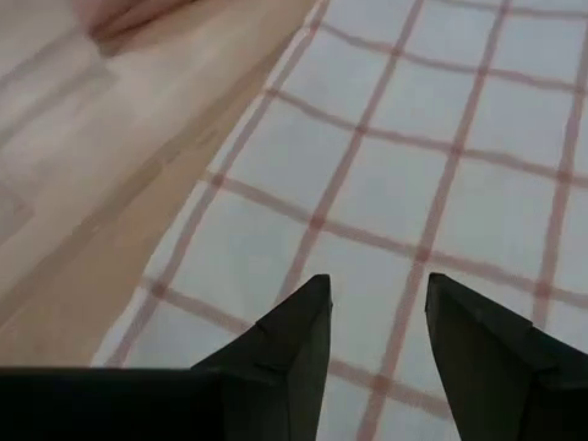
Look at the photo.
Operator: Depth of the point at (71, 343) from the viewer? [centimetres] Just the number.
Robot: 20.1
Operator: Could you estimate how far the point at (490, 142) is from the camera? [centimetres] Just the number.
Robot: 21.5
Operator: The point at (360, 350) or the point at (77, 206), which one's closer?
Robot: point at (360, 350)
